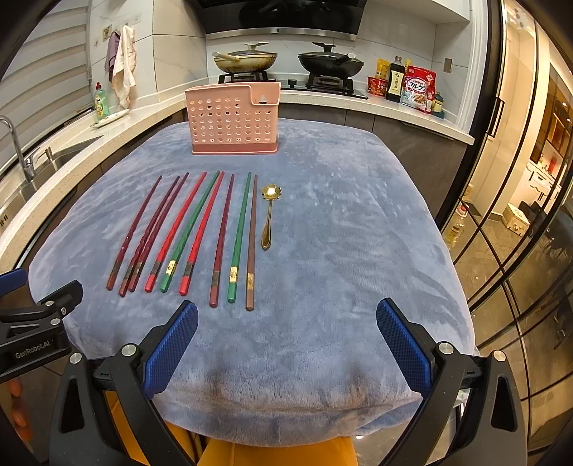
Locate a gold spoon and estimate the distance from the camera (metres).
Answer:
(268, 214), 0.297 metres

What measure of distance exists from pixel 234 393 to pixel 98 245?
0.28 metres

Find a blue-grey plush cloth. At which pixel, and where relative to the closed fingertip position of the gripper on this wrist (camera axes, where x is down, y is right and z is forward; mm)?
[340, 251], offset (-24, 61, 130)

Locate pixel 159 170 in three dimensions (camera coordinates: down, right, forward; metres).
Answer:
(-0.142, -0.257, 0.377)

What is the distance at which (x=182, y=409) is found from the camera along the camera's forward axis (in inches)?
5.09

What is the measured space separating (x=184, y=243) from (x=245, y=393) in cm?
18.3

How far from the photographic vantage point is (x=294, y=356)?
0.17 m

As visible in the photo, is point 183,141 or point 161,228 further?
point 183,141

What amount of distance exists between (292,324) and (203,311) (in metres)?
0.09

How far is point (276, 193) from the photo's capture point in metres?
0.32

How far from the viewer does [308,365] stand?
6.62 inches

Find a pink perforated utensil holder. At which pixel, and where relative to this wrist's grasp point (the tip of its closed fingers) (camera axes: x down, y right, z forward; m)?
[232, 121], offset (-0.266, -0.108, 0.246)

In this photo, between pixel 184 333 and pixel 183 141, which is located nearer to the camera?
pixel 184 333

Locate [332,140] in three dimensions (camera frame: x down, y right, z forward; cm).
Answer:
(-25.2, 11.2, 51.0)

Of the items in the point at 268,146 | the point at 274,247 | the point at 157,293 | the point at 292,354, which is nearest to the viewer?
the point at 292,354

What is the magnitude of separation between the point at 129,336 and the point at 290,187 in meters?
0.30

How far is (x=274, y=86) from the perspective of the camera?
0.37 metres

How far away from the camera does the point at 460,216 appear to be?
3.481ft

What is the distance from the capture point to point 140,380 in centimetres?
5.4

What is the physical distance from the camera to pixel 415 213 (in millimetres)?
321
